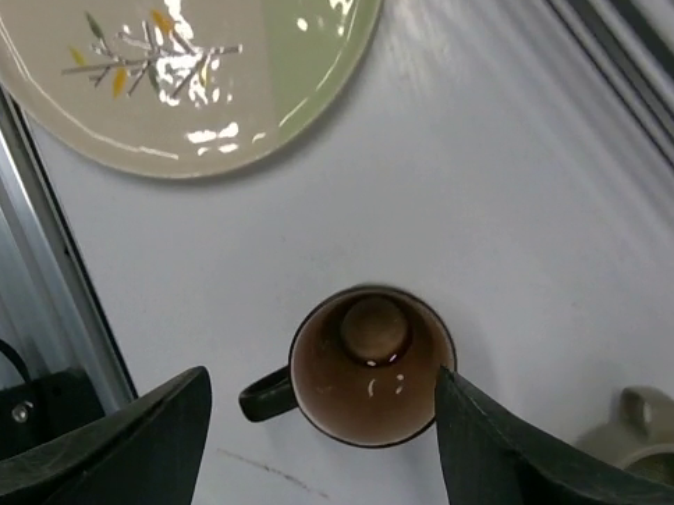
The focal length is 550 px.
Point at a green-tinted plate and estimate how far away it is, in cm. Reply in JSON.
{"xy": [176, 79], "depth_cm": 27.4}
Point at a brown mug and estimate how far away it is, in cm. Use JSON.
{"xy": [366, 354], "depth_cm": 29.8}
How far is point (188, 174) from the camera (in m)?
0.282
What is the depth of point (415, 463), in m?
0.312
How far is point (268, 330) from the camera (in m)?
0.303
